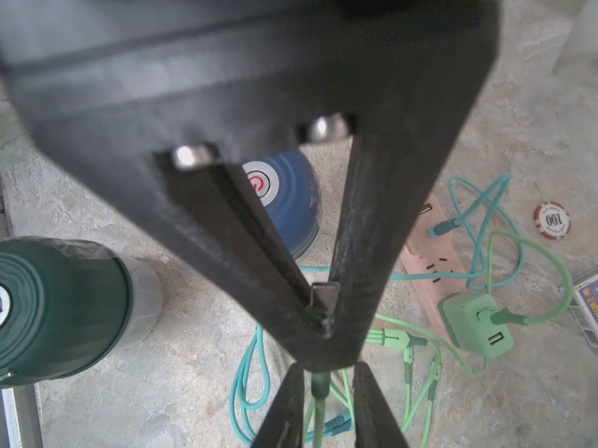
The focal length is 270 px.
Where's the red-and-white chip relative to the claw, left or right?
right
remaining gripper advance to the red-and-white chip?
around 8.5in
